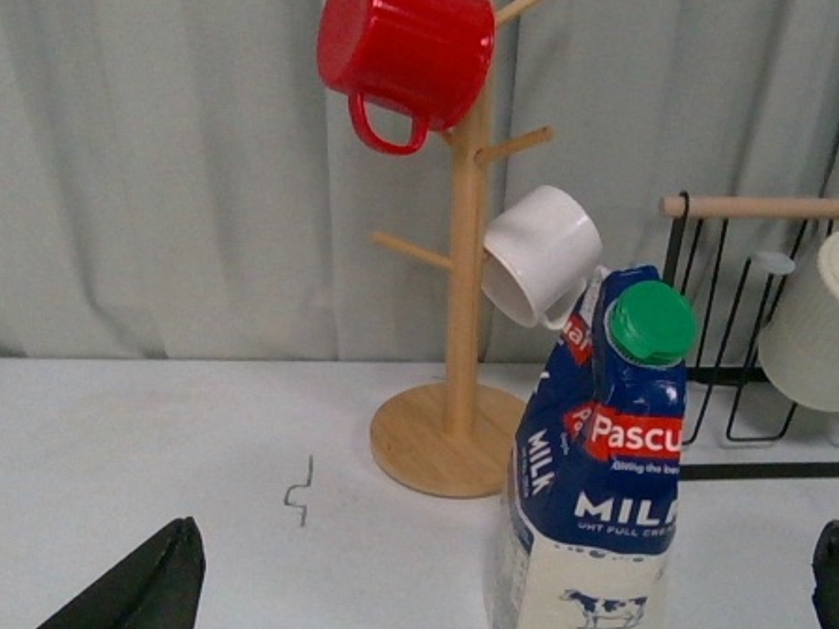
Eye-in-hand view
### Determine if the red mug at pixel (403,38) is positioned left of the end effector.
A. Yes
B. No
A. Yes

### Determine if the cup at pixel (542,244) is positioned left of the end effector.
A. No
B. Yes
A. No

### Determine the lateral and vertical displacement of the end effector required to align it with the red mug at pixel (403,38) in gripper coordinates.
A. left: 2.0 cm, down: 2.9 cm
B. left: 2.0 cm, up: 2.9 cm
B. left: 2.0 cm, up: 2.9 cm

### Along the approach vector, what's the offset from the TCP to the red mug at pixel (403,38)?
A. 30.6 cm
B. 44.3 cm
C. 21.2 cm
A. 30.6 cm

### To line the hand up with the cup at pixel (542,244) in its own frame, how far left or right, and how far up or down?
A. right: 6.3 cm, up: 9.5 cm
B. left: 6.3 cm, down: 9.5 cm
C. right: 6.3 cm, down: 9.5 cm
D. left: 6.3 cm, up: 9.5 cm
C. right: 6.3 cm, down: 9.5 cm

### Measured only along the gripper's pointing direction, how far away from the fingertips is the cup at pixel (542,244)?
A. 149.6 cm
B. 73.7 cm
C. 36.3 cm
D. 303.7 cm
C. 36.3 cm

